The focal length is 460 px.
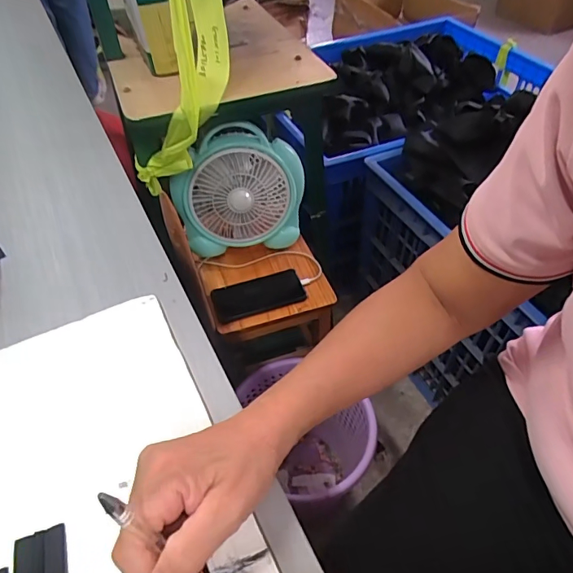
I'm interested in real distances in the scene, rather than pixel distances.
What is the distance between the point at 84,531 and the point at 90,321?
182mm

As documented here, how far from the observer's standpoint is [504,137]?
0.914m

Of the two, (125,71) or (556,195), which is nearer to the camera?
(556,195)

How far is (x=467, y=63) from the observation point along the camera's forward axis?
146.4cm

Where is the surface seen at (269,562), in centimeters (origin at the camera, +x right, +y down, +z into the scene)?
(-1.1, 17.4, 28.9)

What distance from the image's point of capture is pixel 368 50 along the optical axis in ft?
4.619

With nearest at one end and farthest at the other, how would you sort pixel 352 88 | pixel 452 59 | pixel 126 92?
pixel 126 92
pixel 352 88
pixel 452 59

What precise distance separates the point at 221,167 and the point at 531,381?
60.2 cm

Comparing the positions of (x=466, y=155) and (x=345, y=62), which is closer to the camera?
(x=466, y=155)

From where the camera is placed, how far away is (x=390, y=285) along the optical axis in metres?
0.411

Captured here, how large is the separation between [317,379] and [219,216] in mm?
573

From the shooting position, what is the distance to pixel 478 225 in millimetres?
322

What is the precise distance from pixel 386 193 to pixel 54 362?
0.755 m

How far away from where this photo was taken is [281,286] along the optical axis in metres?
0.979

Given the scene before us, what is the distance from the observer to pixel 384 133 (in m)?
1.202

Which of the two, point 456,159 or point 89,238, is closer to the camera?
point 89,238

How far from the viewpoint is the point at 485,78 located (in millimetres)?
1414

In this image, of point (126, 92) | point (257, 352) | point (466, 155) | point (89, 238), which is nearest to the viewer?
point (89, 238)

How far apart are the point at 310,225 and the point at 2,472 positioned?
86.7cm

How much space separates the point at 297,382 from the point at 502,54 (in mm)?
1466

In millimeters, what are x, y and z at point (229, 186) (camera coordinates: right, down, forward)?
(-101, -177, 812)

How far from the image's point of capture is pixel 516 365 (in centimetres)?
44.3

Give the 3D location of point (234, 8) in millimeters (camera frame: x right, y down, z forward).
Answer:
(-96, -510, 838)
